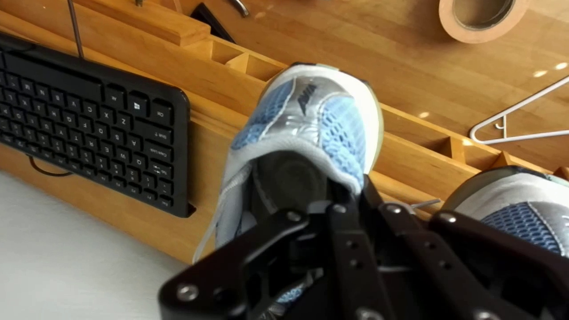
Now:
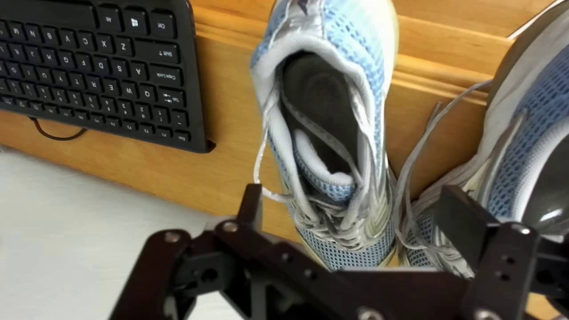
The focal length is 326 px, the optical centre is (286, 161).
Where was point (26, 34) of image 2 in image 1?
[35, 91]
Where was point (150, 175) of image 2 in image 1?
[132, 219]
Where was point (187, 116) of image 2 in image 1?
[173, 186]
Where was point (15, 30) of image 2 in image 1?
[26, 86]
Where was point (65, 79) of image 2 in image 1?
[65, 133]
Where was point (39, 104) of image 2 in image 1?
[37, 147]
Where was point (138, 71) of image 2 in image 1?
[133, 143]
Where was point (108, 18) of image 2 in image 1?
[114, 97]
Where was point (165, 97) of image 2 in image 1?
[155, 168]
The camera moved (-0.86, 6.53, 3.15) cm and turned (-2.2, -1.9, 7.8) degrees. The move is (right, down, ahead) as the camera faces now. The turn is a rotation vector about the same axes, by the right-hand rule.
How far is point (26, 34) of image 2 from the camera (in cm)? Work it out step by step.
In image 1: (35, 91)
Lens distortion: small
Without the rotation = (35, 91) rotated by (2.2, 1.9, -7.8) degrees = (42, 113)
Shift in y = 113 - 34 = 79 px
Pixels from centre = 113 - 161 = -48 px
Depth = (focal length × move down - pixels from centre × move ahead) / shift = (326 × 6.53 - (-48) × 3.15) / 79 = (2128.78 - (-151.2)) / 79 = 2279.98 / 79 = 28.9 cm
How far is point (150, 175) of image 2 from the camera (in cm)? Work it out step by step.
In image 1: (132, 219)
Lens distortion: small
Without the rotation = (132, 219) rotated by (2.2, 1.9, -7.8) degrees = (154, 225)
Shift in y = 225 - 175 = 50 px
Pixels from centre = 225 - 161 = 64 px
Depth = (focal length × move down - pixels from centre × move ahead) / shift = (326 × 6.53 - 64 × 3.15) / 50 = (2128.78 - 201.6) / 50 = 1927.18 / 50 = 38.5 cm
